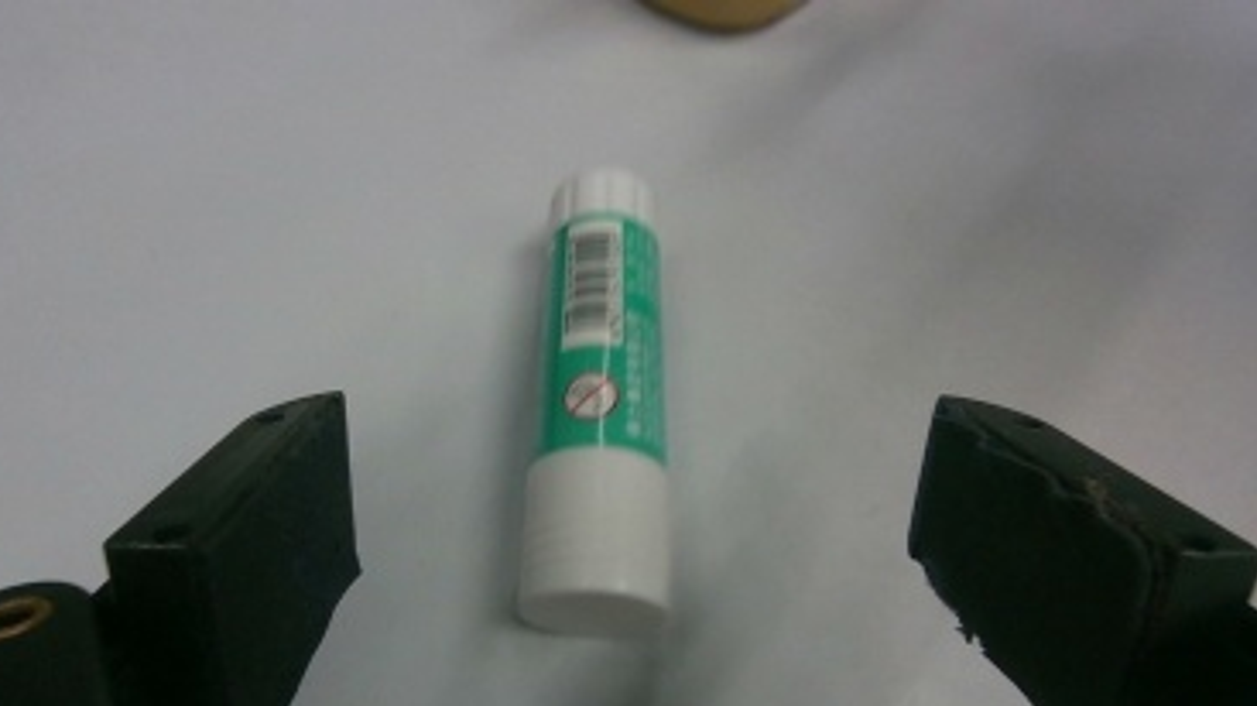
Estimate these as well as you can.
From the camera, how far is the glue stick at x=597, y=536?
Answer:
118 mm.
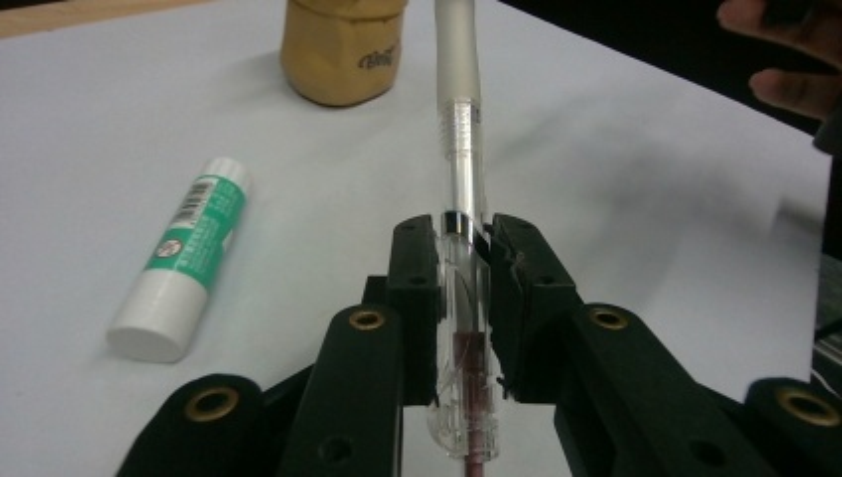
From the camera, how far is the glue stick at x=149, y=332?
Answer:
146 mm.
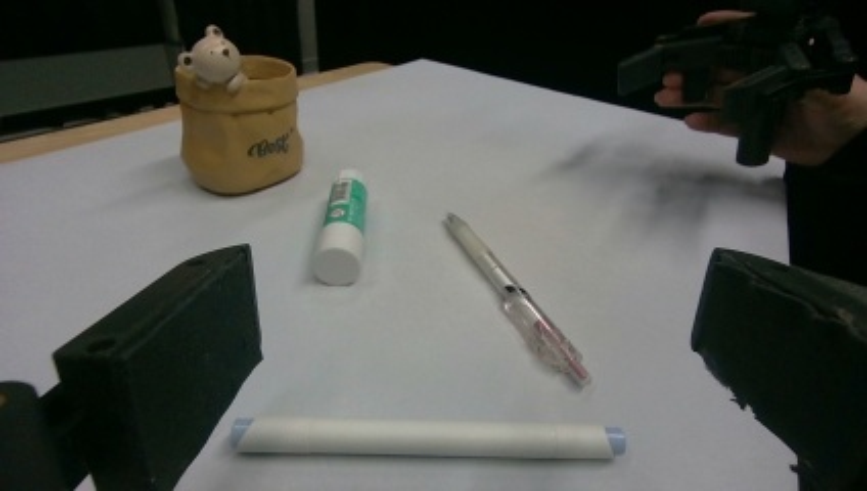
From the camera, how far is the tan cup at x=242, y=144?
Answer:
292 mm.
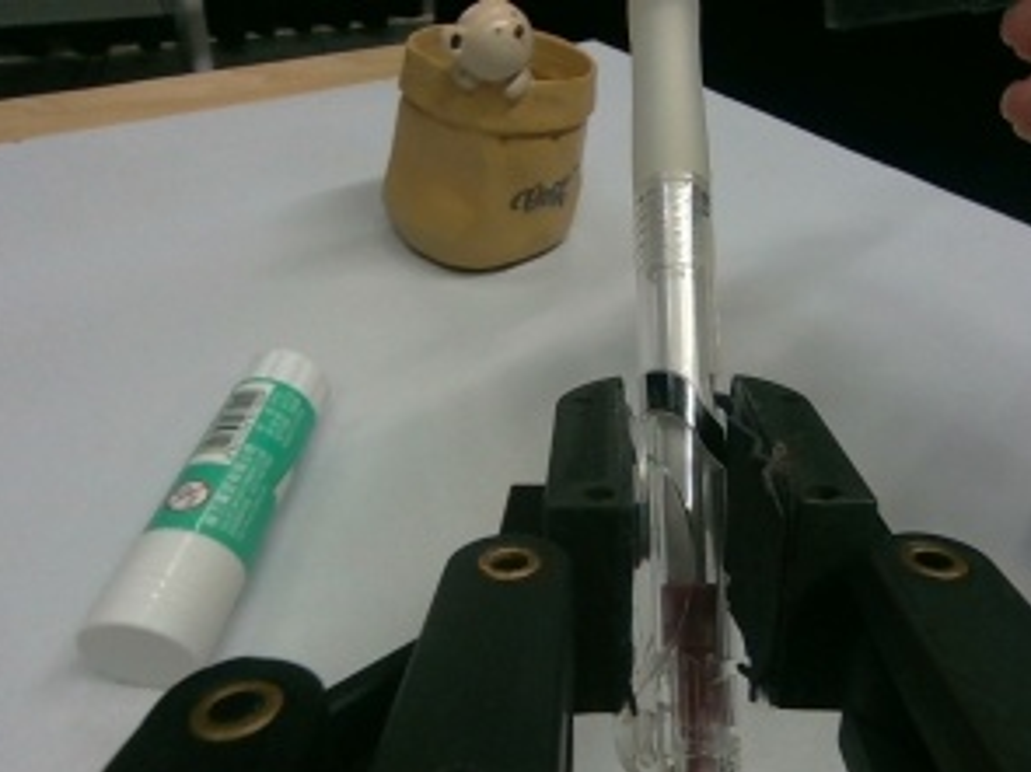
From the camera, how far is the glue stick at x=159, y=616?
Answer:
156 mm.
